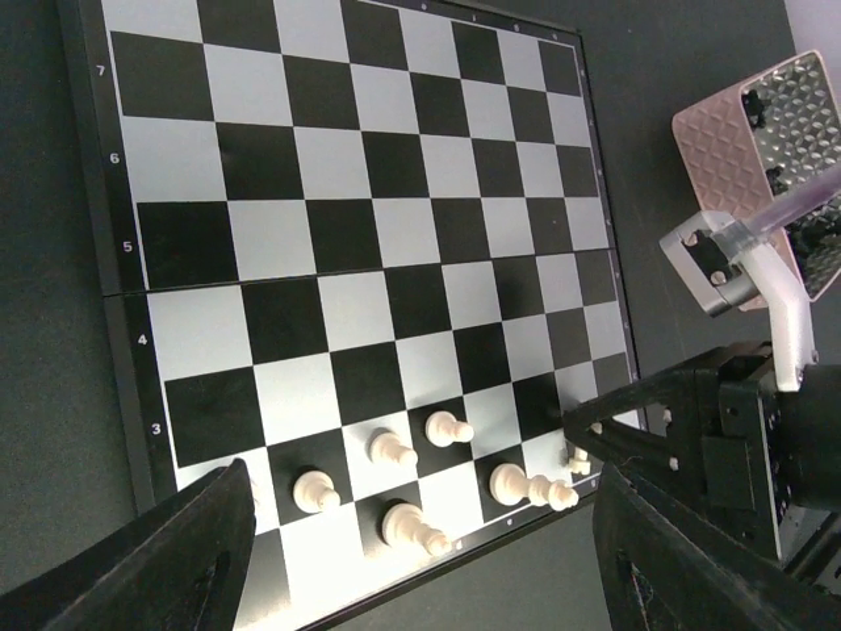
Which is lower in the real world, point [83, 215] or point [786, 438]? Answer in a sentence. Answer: Of point [83, 215] and point [786, 438], point [83, 215] is lower.
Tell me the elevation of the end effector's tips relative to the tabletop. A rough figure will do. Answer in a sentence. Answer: The tool tip's height over the tabletop is 13 centimeters.
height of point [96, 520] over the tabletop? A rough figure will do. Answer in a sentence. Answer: Measured up from the tabletop, point [96, 520] is at 0 centimeters.
